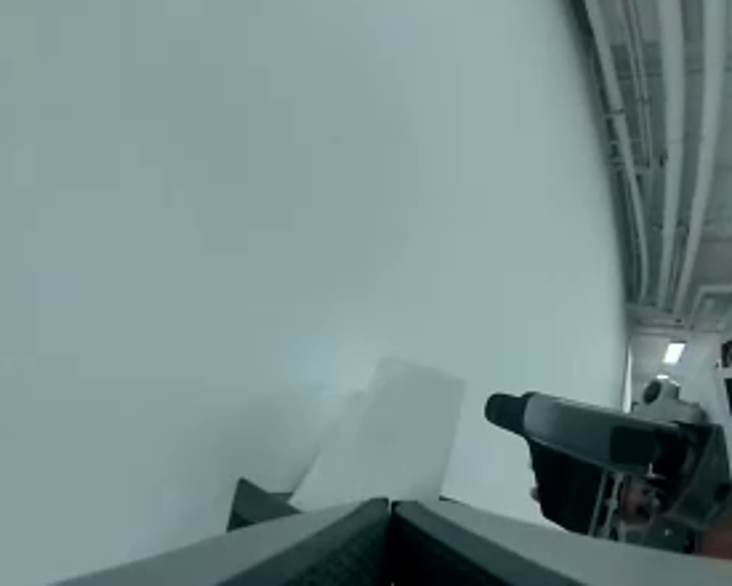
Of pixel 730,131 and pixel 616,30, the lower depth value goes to pixel 616,30.
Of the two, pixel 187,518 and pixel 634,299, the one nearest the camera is pixel 187,518.
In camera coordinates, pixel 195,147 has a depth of 20 centimeters.
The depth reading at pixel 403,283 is 36 centimeters.
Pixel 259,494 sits 20 centimeters from the camera.
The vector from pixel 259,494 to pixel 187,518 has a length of 4 centimeters.
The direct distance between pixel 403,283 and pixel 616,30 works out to 157 centimeters.
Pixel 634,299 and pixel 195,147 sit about 407 centimeters from each other.
